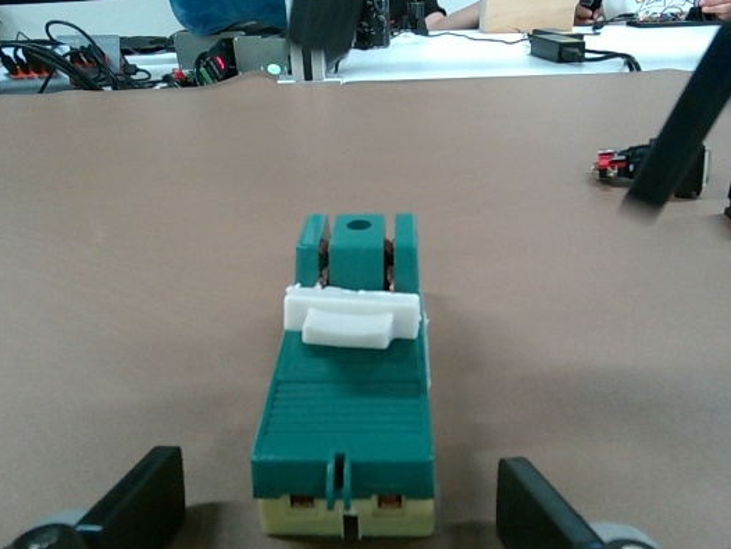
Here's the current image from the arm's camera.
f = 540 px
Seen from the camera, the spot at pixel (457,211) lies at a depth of 32cm.
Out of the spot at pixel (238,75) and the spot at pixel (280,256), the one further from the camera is the spot at pixel (238,75).
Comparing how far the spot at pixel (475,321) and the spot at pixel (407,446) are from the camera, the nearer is the spot at pixel (407,446).
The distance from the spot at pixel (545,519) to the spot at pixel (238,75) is 75cm.
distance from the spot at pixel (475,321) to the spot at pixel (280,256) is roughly 11cm
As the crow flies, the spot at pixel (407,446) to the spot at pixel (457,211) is 21cm.
